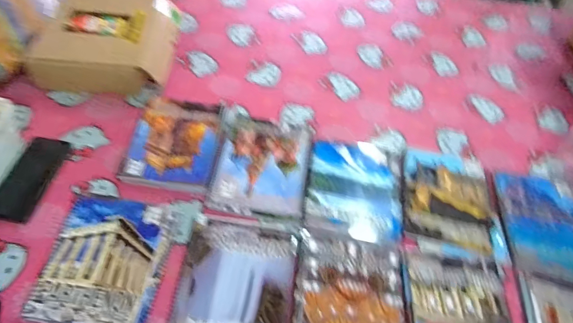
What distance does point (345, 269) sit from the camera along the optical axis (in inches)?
23.43

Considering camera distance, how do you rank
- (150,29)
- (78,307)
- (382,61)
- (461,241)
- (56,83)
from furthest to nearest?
(382,61) > (150,29) > (56,83) > (461,241) > (78,307)

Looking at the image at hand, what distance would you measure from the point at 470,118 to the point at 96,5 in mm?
857

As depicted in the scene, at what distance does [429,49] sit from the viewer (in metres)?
0.984

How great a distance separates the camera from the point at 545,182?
748 mm

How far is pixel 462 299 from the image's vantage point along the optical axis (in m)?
0.587

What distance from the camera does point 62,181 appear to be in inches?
24.55

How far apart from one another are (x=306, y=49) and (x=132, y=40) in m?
0.391

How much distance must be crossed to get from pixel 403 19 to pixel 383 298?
30.37 inches

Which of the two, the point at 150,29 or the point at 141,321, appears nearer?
the point at 141,321

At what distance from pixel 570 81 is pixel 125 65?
3.292 feet

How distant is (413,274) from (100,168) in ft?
1.809

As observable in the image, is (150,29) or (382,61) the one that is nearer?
(150,29)

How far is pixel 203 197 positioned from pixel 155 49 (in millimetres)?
360

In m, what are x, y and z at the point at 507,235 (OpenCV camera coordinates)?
(0.373, 0.126, 0.674)

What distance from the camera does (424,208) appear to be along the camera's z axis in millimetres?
683

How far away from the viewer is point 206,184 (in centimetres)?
65.1

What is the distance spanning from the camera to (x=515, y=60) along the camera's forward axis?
0.987 m

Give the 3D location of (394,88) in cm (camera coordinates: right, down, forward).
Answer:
(23.7, -16.2, 88.0)

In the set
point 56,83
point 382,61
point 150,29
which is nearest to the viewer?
point 56,83

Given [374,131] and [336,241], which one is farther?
[374,131]

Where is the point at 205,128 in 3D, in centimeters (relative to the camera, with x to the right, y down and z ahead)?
(-15.5, -6.2, 71.7)

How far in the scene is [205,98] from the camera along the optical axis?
0.785 meters
